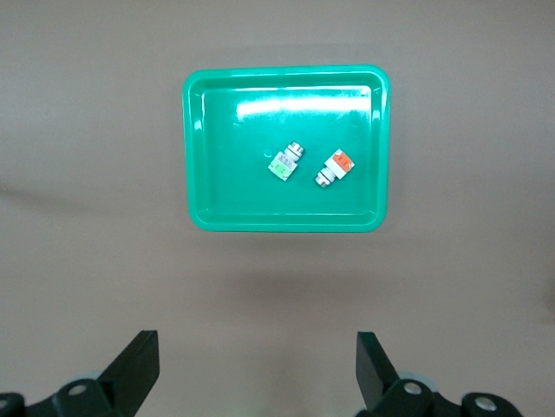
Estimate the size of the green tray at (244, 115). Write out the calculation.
True span: about 32.9 cm
Edge pixels: (185, 148), (388, 148)
Apparent span = 388 - 185 = 203 px
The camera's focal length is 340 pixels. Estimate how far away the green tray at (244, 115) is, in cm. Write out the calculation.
Depth = focal length * true span / apparent span = 340 * 32.9 / 203 = 55.1 cm
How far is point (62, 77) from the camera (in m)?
0.582
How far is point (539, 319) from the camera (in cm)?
57.9
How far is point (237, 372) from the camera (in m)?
0.648
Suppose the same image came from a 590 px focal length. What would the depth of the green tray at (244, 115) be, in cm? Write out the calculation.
Depth = focal length * true span / apparent span = 590 * 32.9 / 203 = 95.6 cm
